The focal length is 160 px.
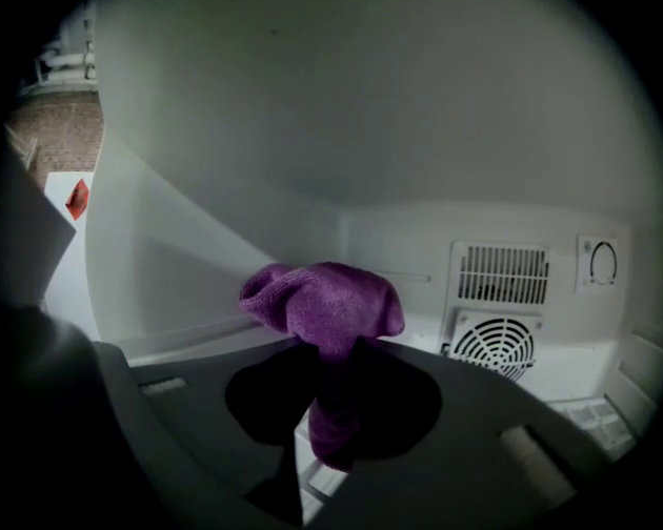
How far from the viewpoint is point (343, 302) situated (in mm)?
86

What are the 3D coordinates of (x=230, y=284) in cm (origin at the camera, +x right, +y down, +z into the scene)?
(-6.6, 1.3, 9.5)

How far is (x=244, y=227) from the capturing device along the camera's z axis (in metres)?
0.098

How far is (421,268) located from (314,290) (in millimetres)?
94

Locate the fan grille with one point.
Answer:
(498,347)

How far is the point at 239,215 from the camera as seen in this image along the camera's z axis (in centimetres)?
9.3

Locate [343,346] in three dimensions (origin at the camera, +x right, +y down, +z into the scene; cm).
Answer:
(0.7, 4.7, 8.6)

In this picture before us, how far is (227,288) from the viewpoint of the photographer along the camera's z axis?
93 mm

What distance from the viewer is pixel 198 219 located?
0.241 ft

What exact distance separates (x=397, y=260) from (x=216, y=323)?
14.8cm

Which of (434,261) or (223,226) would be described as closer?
(223,226)

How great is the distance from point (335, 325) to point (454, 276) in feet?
0.347

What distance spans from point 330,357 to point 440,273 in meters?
0.107

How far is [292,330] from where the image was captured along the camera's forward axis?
0.309 feet

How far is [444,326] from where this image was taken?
0.114 metres

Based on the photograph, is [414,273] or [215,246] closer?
[215,246]

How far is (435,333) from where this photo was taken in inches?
4.60
